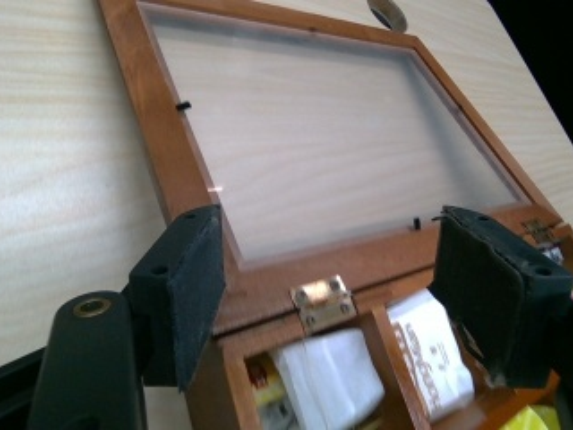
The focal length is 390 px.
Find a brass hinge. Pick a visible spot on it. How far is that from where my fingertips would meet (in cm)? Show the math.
Where the fingertips would meet: at (334, 237), depth ≈ 11.2 cm
Brass hinge: at (321, 298), depth ≈ 14.1 cm
Ahead = object depth - fingertip depth = 14.1 - 11.2 = 2.9 cm
Right of the fingertips ≈ -0.2 cm
Down from the fingertips ≈ 2.4 cm
Distance = √(ahead² + right² + down²) = √(2.9² + (-0.2)² + 2.4²) = 3.8 cm
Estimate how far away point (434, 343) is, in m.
0.178
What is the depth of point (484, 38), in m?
0.466
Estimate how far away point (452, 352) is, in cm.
18.0
